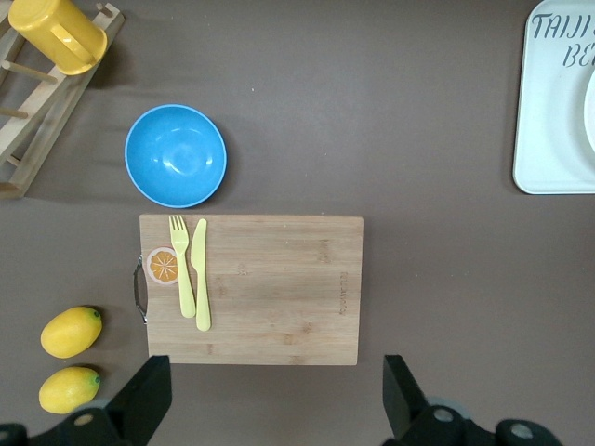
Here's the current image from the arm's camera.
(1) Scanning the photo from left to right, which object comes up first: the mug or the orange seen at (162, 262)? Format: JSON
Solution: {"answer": "the mug"}
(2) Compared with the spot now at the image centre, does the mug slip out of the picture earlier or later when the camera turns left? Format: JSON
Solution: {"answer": "later"}
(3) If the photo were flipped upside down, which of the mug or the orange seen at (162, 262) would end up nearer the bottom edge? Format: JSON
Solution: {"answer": "the mug"}
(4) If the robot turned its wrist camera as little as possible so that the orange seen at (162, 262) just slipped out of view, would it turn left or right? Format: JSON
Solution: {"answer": "right"}
